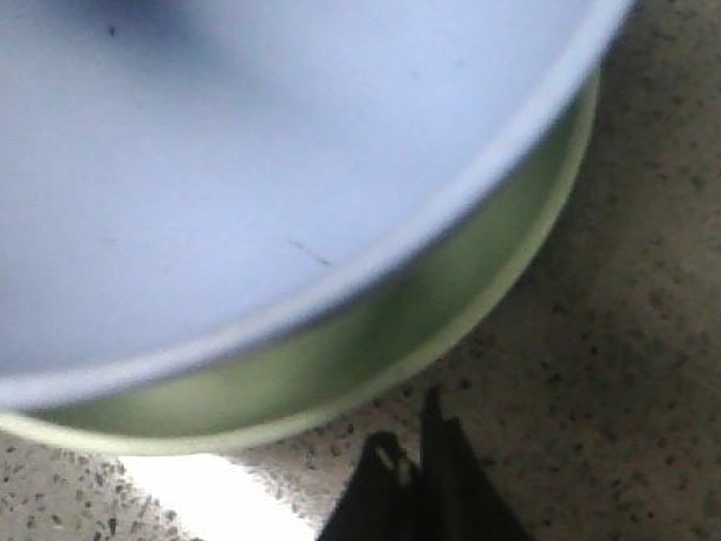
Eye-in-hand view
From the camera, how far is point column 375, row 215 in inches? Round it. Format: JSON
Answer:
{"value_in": 5}
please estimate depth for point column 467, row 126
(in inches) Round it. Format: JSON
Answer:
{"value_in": 5}
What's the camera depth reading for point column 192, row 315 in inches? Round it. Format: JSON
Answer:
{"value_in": 5}
